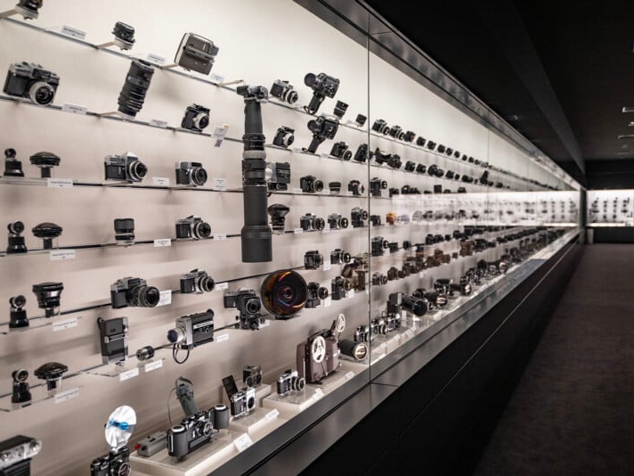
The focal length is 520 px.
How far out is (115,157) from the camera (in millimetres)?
2003

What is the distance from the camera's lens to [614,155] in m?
19.4

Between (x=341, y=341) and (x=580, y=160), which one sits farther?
(x=580, y=160)

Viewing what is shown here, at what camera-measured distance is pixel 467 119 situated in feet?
18.8

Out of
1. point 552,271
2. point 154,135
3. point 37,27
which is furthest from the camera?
point 552,271

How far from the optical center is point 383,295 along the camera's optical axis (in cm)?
443

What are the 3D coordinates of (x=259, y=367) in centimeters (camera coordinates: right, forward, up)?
(-30, 273, -68)

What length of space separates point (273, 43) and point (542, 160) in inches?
366

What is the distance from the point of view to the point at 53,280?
1.91 m

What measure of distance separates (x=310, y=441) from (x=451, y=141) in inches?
167

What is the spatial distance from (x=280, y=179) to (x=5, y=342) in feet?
4.92

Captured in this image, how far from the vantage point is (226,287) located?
2.59 meters

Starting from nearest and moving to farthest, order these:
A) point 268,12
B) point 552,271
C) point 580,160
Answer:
point 268,12
point 552,271
point 580,160

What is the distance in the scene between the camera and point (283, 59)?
3.15 metres

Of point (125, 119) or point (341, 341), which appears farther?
point (341, 341)

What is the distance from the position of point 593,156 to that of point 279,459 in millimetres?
21216

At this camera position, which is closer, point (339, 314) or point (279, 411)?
point (279, 411)

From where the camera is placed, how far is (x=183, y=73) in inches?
94.1

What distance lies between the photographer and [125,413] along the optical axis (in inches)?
75.5

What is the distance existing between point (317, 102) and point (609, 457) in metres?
3.20

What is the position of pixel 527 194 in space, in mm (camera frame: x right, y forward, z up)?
(4008, 9797, 822)

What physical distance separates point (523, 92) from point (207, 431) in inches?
183

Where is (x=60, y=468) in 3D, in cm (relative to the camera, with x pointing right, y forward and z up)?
(-95, 195, -85)
